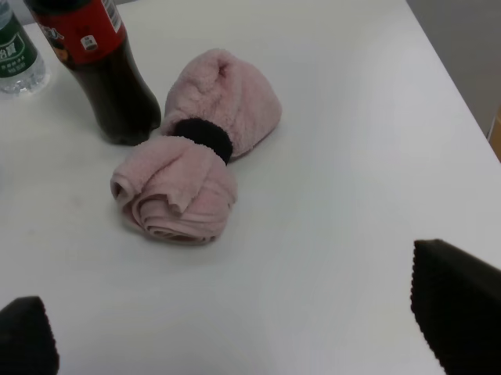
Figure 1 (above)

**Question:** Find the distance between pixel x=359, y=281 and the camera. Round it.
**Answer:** Approx. 0.34 m.

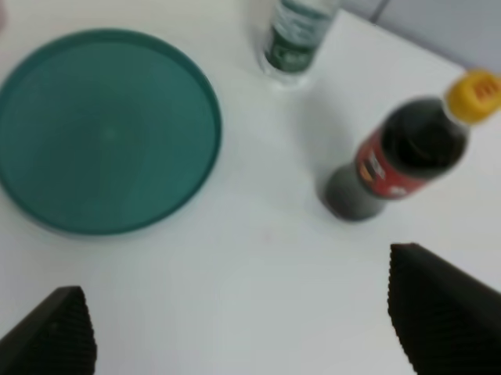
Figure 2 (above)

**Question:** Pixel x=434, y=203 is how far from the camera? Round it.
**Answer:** Approx. 0.48 m.

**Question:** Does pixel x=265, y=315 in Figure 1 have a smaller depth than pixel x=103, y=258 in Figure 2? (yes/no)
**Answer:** Yes.

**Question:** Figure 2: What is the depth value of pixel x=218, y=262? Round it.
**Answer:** Approx. 0.42 m.

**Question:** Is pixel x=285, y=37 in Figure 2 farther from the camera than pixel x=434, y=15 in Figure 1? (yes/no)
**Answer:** No.

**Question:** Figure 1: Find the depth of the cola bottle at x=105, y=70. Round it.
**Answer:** Approx. 0.35 m.

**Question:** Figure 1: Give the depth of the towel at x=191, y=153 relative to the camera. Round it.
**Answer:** Approx. 0.34 m.

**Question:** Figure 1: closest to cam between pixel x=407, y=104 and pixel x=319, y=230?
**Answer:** Pixel x=319, y=230.

